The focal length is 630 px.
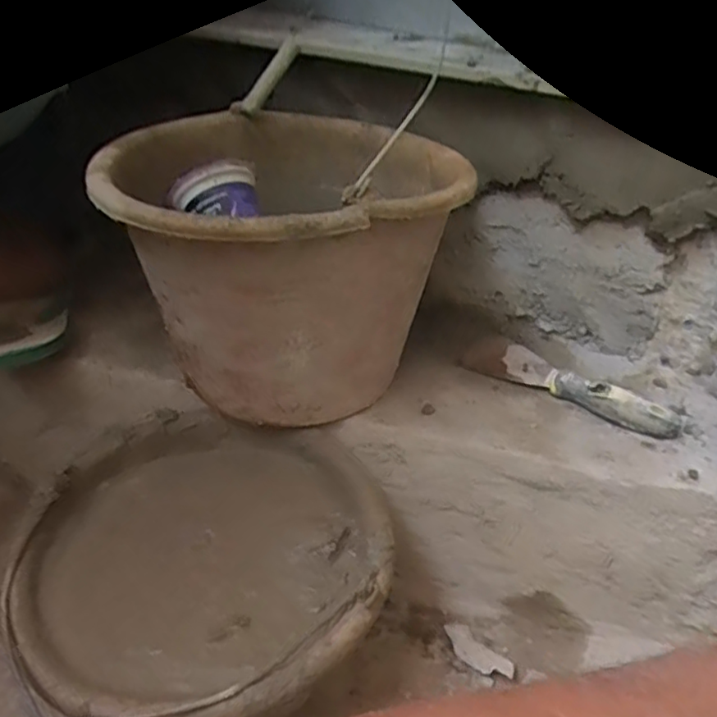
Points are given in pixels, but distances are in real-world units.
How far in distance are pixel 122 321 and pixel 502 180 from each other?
0.400 m

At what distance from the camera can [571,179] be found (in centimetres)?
54.0

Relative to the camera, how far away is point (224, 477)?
53.9cm

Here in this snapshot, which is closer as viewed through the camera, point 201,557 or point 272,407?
point 201,557

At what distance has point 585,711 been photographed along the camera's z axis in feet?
0.942

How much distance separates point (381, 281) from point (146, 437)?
23.7 cm

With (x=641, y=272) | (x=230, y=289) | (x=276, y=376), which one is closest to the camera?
(x=230, y=289)

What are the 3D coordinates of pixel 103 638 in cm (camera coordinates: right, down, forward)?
(-15.7, 17.3, 39.2)

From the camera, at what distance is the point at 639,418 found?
0.524 meters

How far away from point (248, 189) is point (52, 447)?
0.366 metres

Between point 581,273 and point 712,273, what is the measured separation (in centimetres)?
10.6

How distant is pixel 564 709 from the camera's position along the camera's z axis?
0.946 feet

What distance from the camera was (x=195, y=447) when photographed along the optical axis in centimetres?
54.3

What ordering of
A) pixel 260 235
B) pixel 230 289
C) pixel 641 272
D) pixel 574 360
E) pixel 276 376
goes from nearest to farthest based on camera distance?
pixel 260 235, pixel 230 289, pixel 276 376, pixel 641 272, pixel 574 360

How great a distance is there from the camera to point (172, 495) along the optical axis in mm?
528

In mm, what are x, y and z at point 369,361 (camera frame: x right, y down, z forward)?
(9, 2, 506)

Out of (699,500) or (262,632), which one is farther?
(699,500)

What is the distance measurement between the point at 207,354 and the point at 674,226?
386 mm

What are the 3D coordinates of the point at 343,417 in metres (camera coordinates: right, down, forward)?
(-0.013, 0.049, 0.535)

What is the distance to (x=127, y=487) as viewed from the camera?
511 mm

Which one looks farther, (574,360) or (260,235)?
(574,360)

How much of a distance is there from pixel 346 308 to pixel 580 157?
246 millimetres

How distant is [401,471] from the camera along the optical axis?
544 mm
